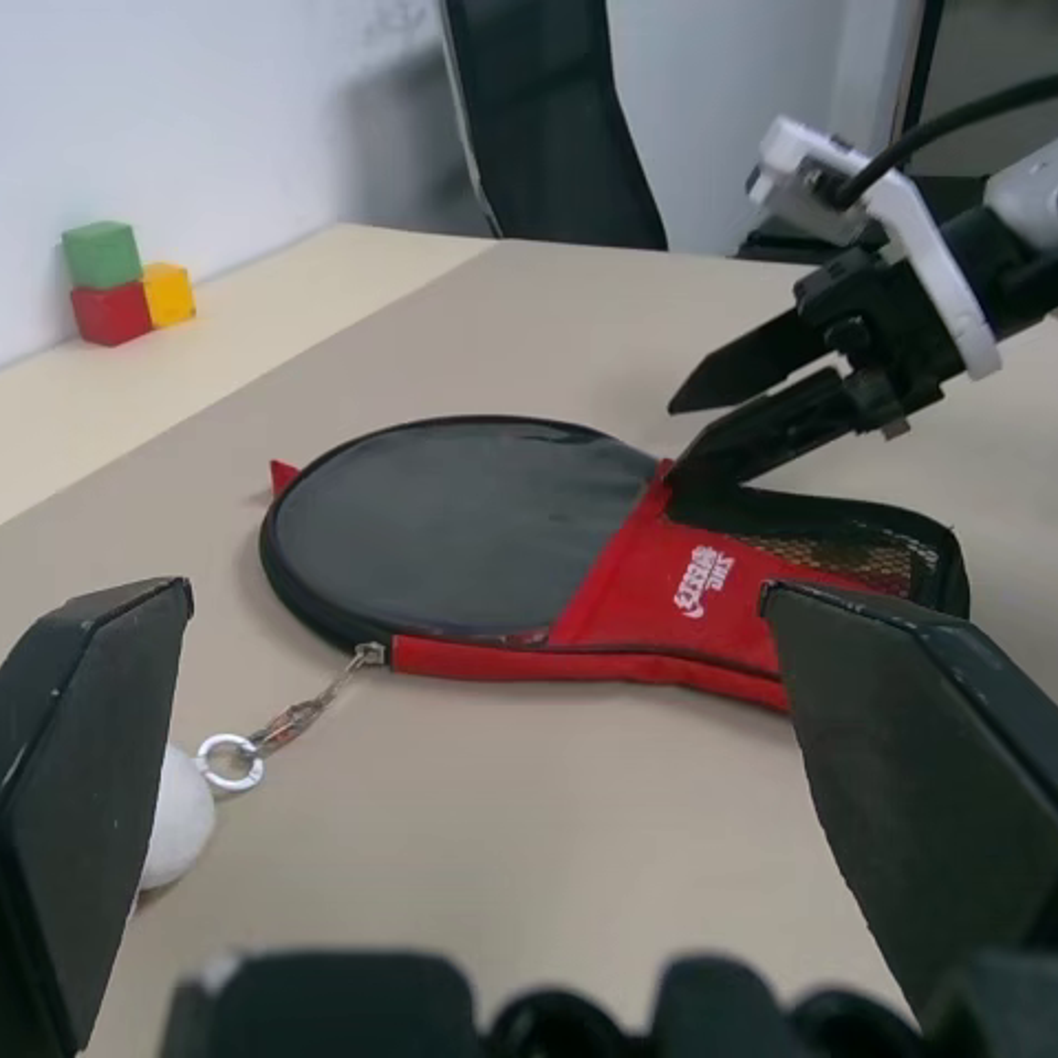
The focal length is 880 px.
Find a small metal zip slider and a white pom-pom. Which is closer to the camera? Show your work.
Small metal zip slider: pixel (287, 726), depth: about 28.3 cm
White pom-pom: pixel (184, 814), depth: about 23.5 cm
Comparison: 23.5 < 28.3
Answer: white pom-pom
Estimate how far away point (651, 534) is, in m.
0.36
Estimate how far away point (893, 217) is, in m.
0.28
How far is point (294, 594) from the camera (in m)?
0.34
